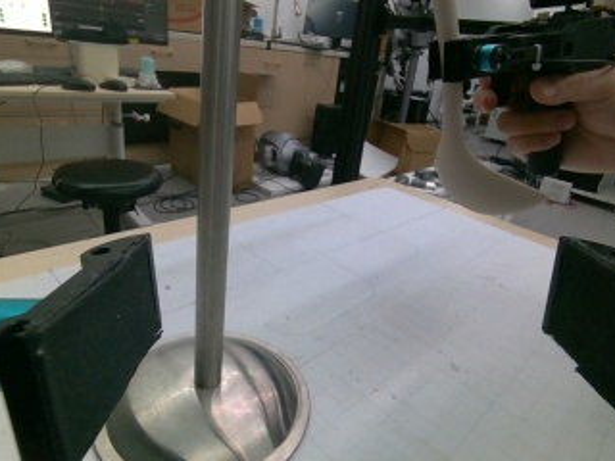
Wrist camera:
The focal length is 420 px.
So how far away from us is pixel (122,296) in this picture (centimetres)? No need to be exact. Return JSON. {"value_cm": 7}
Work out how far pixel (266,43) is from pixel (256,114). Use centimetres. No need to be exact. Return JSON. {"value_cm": 99}
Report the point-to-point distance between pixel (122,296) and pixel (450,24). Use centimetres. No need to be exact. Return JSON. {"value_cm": 25}
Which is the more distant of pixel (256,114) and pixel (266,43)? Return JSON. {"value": "pixel (266,43)"}
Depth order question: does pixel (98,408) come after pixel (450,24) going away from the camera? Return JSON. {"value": false}
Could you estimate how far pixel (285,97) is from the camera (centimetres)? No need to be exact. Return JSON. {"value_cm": 343}
